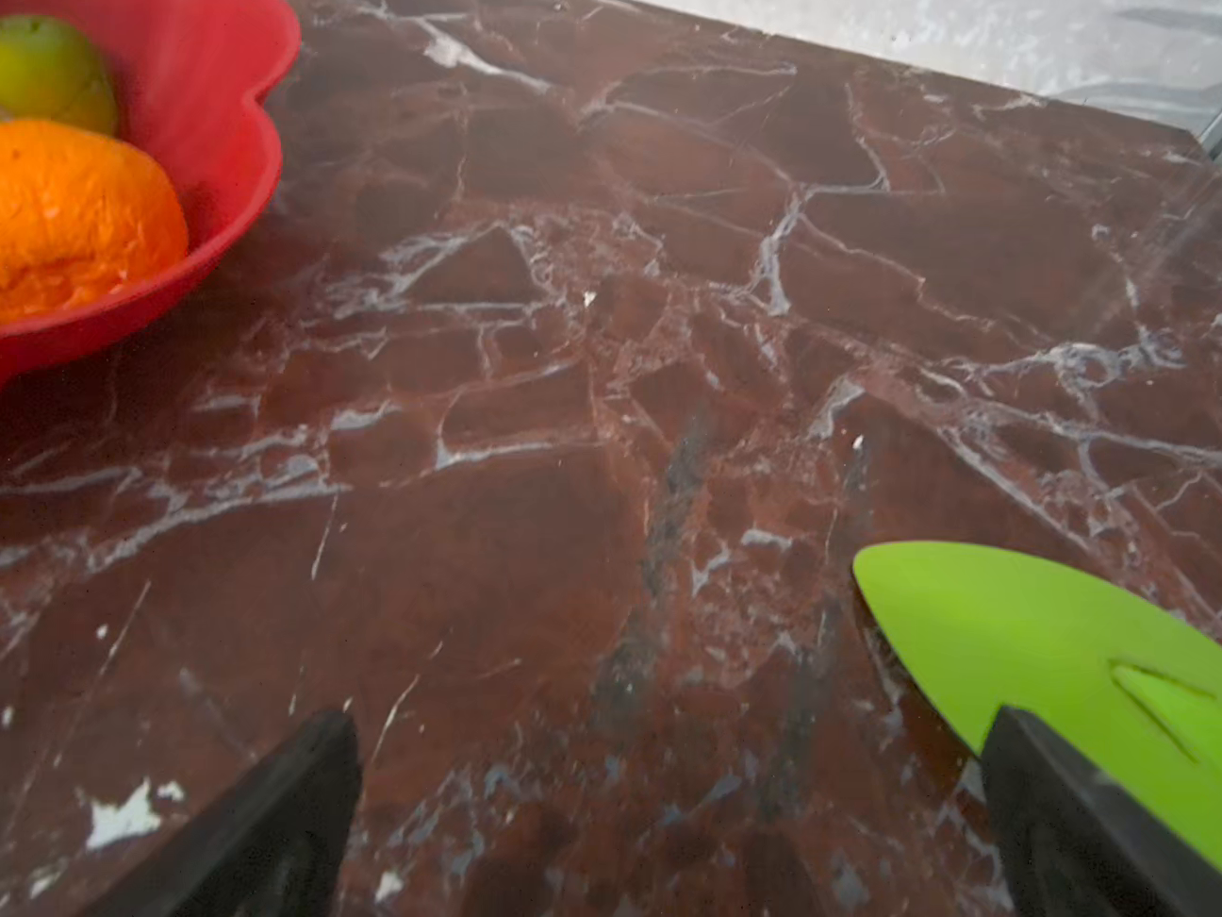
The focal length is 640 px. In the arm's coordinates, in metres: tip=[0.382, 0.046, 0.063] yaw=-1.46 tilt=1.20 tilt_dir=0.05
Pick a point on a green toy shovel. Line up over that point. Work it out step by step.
Green toy shovel: at (1085, 665)
Where the gripper would land: (616, 815)
Offset right in the image ≈ 0.110 m
Offset up in the image ≈ 0.027 m
Image right, in the arm's axes = (cos(yaw), sin(yaw)) = (cos(-1.46), sin(-1.46)) = (0.111, -0.994)
Image up, in the arm's axes = (-sin(yaw), cos(yaw)) = (0.994, 0.111)
Move = offset right · image right + offset up · image up = 0.110 · (0.111, -0.994) + 0.027 · (0.994, 0.111) = (0.039, -0.106) m
New position = tip + move = (0.382, 0.046) + (0.039, -0.106) = (0.421, -0.060) m
Length of the move = √(0.039² + (-0.106)²) = 0.113 m
Lined up before moving (within 0.02 m)? 0.113 ≥ 0.02, so no
